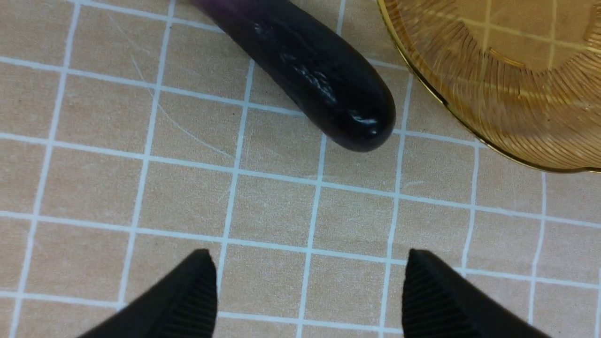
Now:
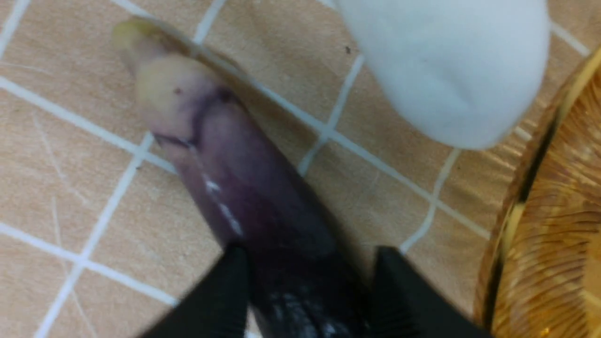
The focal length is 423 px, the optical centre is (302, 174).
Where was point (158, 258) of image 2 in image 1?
[199, 75]
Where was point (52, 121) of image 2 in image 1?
[119, 15]
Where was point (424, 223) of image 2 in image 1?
[342, 14]
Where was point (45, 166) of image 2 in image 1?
[123, 39]
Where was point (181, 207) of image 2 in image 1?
[201, 43]
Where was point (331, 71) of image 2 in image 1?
out of view
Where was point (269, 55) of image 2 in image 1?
out of view
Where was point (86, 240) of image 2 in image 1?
[157, 74]
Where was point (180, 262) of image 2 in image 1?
[211, 74]
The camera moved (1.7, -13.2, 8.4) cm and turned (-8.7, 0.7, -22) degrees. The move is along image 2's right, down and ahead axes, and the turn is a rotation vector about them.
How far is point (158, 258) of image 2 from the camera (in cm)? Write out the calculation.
Same point in image 1: (199, 75)
Lens distortion: small
Without the rotation = (199, 75) rotated by (8.7, -0.7, 22) degrees = (248, -30)
Parallax in y = -30 − 258 = -288 px
Pixels from centre = -30 − 174 = -204 px
Depth = (focal length × move down − pixels from centre × move ahead) ÷ parallax = (423 × (-13.2) − (-204) × 8.4) ÷ (-288) = (-5583.6 − (-1713.6)) ÷ (-288) = -3870 ÷ (-288) = 13.4 cm
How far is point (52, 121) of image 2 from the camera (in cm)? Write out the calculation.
Same point in image 1: (119, 15)
Lens distortion: small
Without the rotation = (119, 15) rotated by (8.7, -0.7, 22) degrees = (190, -128)
Parallax in y = -128 − 121 = -249 px
Pixels from centre = -128 − 174 = -302 px
Depth = (focal length × move down − pixels from centre × move ahead) ÷ parallax = (423 × (-13.2) − (-302) × 8.4) ÷ (-249) = (-5583.6 − (-2536.8)) ÷ (-249) = -3046.8 ÷ (-249) = 12.2 cm
